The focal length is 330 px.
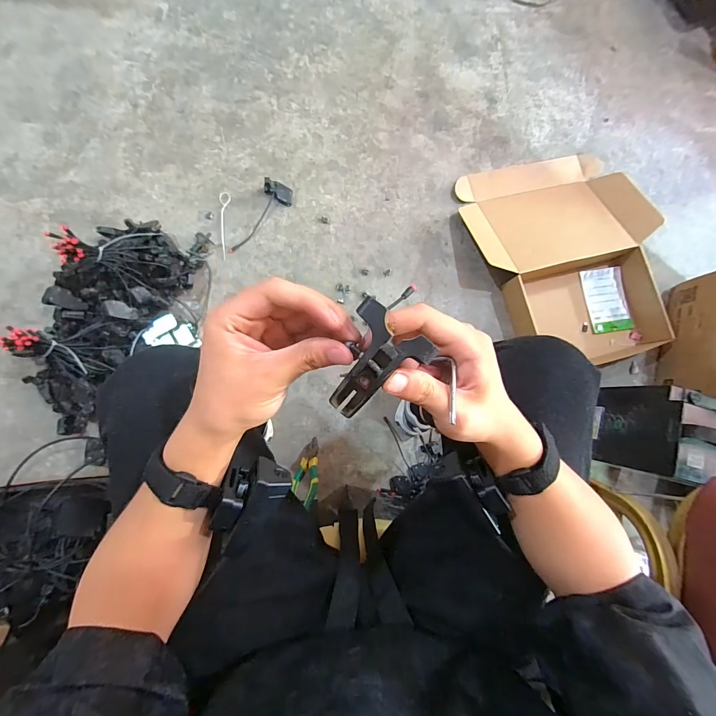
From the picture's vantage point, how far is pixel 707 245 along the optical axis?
3.330ft

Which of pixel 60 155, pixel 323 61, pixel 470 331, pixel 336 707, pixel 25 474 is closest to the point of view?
pixel 470 331

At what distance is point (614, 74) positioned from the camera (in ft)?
3.432

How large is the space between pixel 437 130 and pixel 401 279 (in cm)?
45.6

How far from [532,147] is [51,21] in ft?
4.530

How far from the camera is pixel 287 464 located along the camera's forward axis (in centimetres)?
80.7

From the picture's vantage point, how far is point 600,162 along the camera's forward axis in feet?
3.293

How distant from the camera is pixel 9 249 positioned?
0.824m

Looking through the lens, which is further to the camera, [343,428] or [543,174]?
[543,174]

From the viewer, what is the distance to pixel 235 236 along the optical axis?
0.862 metres

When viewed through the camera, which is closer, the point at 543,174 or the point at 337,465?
the point at 337,465

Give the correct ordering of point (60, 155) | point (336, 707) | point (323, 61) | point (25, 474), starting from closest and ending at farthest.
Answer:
point (336, 707), point (25, 474), point (60, 155), point (323, 61)

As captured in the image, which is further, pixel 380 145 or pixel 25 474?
pixel 380 145

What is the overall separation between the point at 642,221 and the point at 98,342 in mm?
1404

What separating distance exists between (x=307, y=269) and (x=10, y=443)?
2.636ft

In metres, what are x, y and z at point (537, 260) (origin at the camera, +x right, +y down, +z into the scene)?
(0.462, -0.253, 0.863)

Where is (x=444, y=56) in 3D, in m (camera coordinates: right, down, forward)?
(0.256, -0.888, 0.986)

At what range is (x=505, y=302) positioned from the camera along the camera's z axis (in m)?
0.894

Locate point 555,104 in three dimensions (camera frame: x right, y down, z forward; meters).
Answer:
(0.599, -0.769, 1.016)

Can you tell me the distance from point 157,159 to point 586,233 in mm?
1158

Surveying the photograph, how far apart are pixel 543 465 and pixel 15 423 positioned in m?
1.083

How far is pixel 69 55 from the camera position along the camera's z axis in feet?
2.932

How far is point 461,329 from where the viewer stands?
0.206 metres
